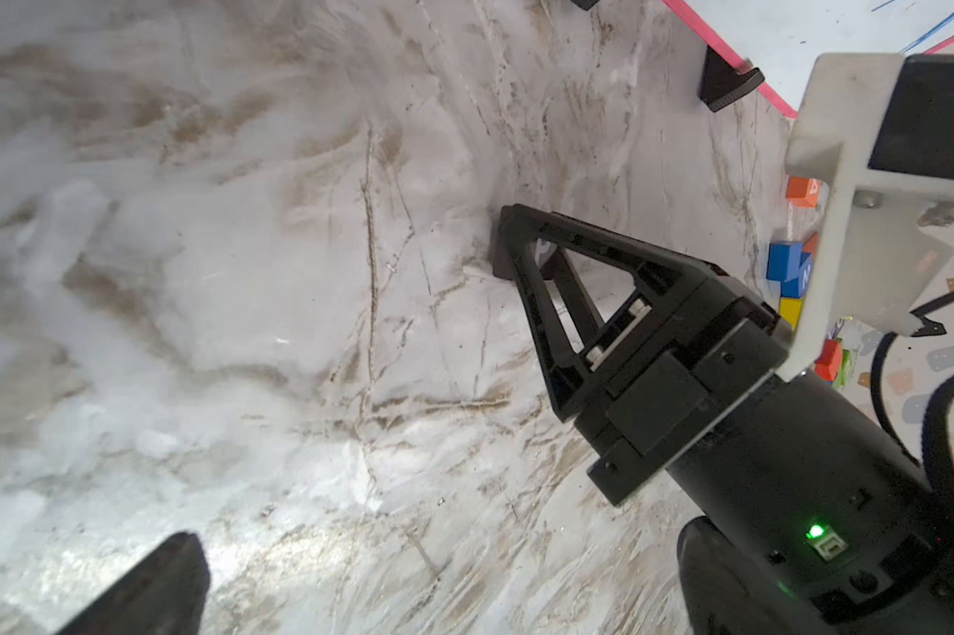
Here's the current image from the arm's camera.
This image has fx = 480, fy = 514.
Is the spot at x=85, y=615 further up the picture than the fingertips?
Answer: No.
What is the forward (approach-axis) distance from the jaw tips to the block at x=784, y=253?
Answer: Approximately 30.3 cm.
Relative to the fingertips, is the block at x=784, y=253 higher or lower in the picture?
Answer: Higher.
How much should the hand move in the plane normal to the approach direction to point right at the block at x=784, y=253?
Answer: Right by 28.3 cm, then down by 7.0 cm.
